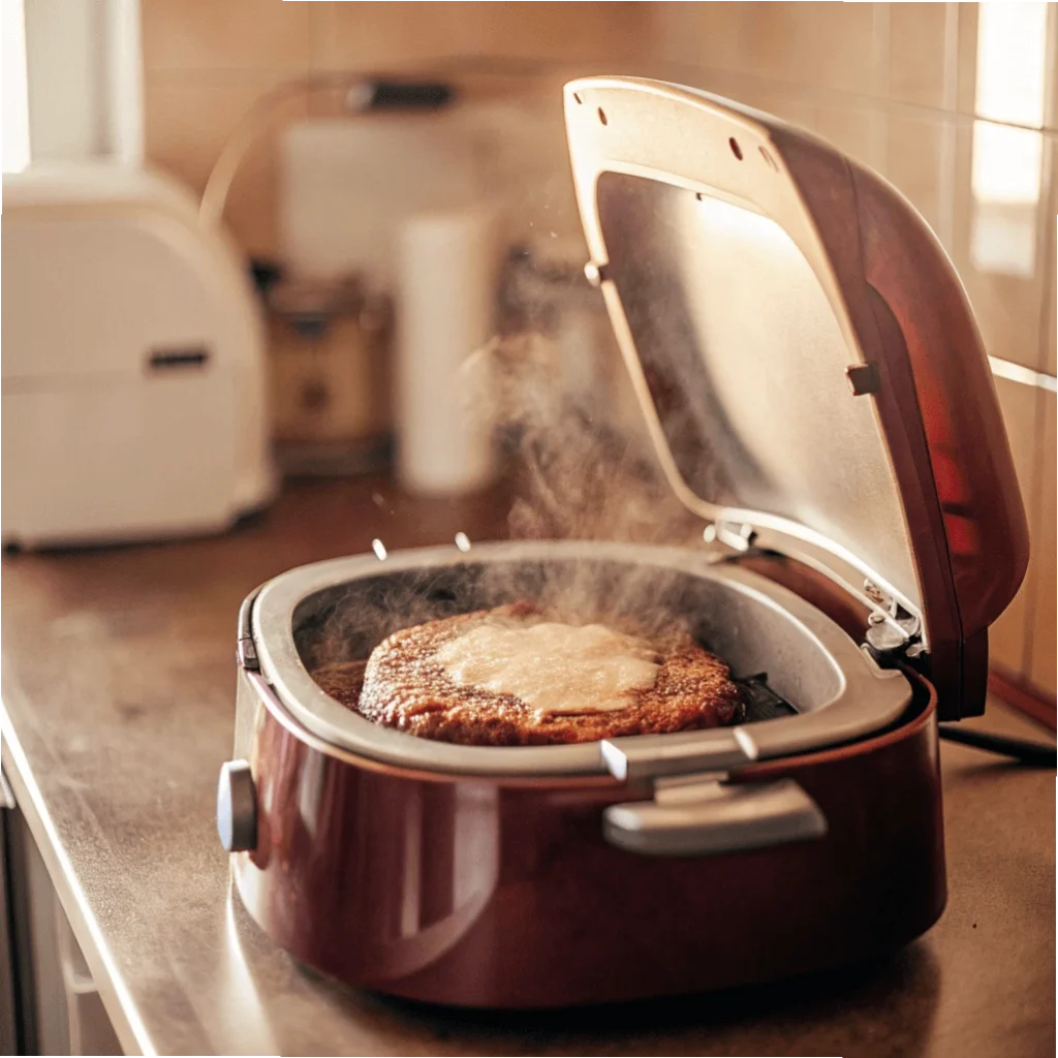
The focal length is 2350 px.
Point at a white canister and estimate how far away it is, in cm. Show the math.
Pixel: (443, 349)
Edge pixels: (439, 495), (447, 210)
Size in the image = sqrt((447 - 439)^2 + (495 - 210)^2) = 285 px
Actual size ≈ 21.5 cm
Distance = focal length * actual size / size in the image = 2350 * 21.5 / 285 = 177.3 cm
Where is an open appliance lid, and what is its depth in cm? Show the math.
Pixel: (798, 353)
Edge pixels: (608, 79), (979, 696)
Size in the image = sqrt((979 - 608)^2 + (696 - 79)^2) = 720 px
Actual size ≈ 30.8 cm
Distance = focal length * actual size / size in the image = 2350 * 30.8 / 720 = 100.5 cm
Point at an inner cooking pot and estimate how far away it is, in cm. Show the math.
Pixel: (579, 589)
Edge pixels: (251, 626), (907, 685)
Size in the image = sqrt((907 - 251)^2 + (685 - 626)^2) = 659 px
Actual size ≈ 30.7 cm
Distance = focal length * actual size / size in the image = 2350 * 30.7 / 659 = 109.5 cm
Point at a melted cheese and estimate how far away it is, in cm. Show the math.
Pixel: (553, 665)
Edge pixels: (436, 655), (656, 674)
Size in the image = sqrt((656 - 436)^2 + (674 - 655)^2) = 221 px
Actual size ≈ 9.7 cm
Distance = focal length * actual size / size in the image = 2350 * 9.7 / 221 = 103.1 cm
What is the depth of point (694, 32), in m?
1.772
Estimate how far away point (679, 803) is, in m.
0.890
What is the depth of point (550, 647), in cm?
104.9
